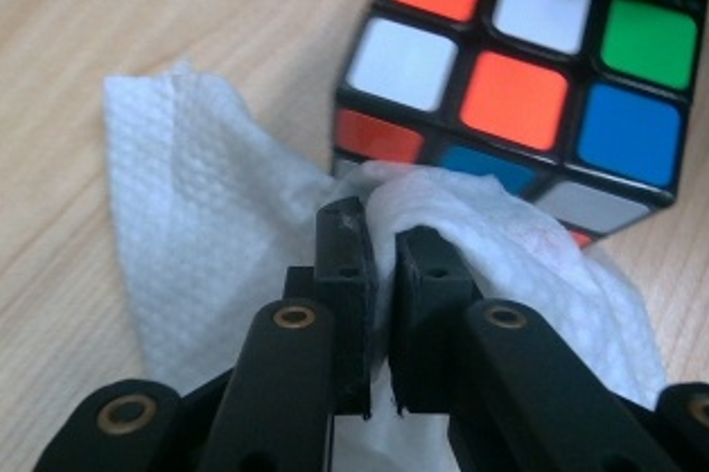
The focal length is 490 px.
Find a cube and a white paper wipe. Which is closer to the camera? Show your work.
Cube: at (520, 71), depth ~ 7.9 cm
White paper wipe: at (220, 195), depth ~ 12.2 cm
Comparison: 7.9 < 12.2
Closer: cube
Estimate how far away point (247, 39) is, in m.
0.146
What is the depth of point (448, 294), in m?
0.062
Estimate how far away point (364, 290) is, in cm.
6.3
